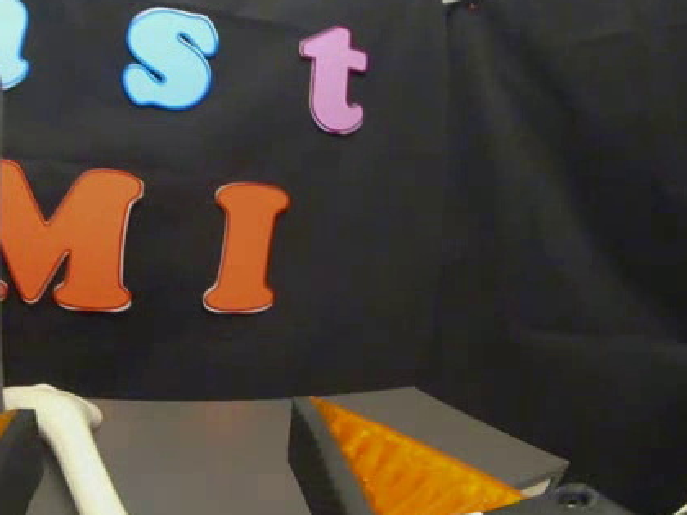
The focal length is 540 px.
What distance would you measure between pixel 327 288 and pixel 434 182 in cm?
47.3

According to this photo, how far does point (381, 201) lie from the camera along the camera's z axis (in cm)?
143.6

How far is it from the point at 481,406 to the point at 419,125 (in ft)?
3.007

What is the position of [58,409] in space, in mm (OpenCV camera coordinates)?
(-258, 177, 442)

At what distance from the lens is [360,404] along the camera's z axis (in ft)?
2.439

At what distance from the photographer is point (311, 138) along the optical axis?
1291mm

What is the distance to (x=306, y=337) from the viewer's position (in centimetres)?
137.2

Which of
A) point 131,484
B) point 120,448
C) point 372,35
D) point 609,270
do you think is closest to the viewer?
point 131,484

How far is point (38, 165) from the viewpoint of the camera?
93.2cm

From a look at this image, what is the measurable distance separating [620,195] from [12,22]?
144.3cm

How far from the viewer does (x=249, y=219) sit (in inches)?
48.38

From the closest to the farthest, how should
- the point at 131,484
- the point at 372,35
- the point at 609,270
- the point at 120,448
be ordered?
1. the point at 131,484
2. the point at 120,448
3. the point at 609,270
4. the point at 372,35

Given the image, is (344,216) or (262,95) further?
(344,216)

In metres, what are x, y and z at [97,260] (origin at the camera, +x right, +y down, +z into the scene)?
(-0.507, 0.015, 1.032)

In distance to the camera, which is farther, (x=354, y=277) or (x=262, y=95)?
(x=354, y=277)

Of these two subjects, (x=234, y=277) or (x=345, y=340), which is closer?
(x=234, y=277)

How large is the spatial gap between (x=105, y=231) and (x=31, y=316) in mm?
267

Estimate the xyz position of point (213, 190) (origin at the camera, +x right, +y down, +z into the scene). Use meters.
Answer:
(-0.289, -0.172, 1.165)

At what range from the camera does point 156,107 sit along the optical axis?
3.467 ft

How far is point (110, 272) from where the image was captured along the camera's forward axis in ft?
3.454

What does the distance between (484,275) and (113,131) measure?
3.491 ft

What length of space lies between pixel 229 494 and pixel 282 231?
0.895 metres

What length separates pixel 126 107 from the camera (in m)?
1.019
